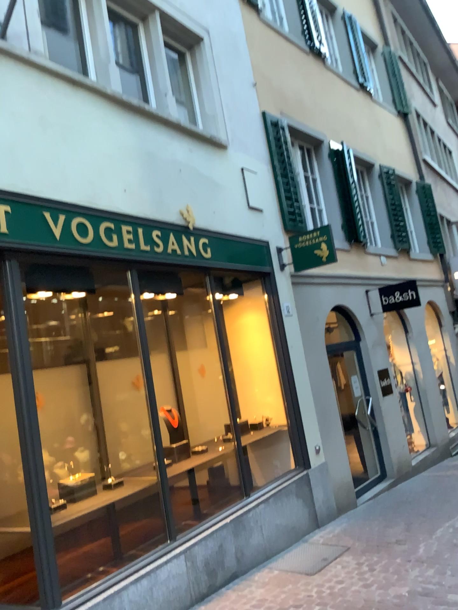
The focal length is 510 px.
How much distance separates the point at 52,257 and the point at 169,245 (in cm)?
128

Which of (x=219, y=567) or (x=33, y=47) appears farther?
(x=219, y=567)

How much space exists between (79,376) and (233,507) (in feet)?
6.01

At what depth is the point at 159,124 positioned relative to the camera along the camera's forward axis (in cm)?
490

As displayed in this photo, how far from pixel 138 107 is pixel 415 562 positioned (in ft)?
15.1

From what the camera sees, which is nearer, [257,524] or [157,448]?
[157,448]

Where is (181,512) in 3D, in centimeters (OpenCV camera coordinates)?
(-41, 187, 447)

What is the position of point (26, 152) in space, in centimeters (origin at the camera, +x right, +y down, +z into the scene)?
(-140, -101, 354)

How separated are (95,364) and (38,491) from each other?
1.55 meters

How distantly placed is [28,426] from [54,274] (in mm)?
1121

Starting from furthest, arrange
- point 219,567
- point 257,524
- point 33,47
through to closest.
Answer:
point 257,524
point 219,567
point 33,47

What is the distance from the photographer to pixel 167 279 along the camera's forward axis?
4.77 metres

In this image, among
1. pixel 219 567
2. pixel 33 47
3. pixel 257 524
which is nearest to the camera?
pixel 33 47

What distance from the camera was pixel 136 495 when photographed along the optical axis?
4.05m

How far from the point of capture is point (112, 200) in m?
4.16

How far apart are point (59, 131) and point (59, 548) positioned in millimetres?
3129

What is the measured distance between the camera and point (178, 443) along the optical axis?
478 cm

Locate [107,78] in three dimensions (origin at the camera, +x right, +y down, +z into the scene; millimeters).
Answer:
(-1054, -1924, 4465)

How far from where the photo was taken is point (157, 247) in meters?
4.53

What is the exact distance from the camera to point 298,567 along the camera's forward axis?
445 cm

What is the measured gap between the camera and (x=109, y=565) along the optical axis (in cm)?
392

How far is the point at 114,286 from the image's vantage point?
4191 millimetres
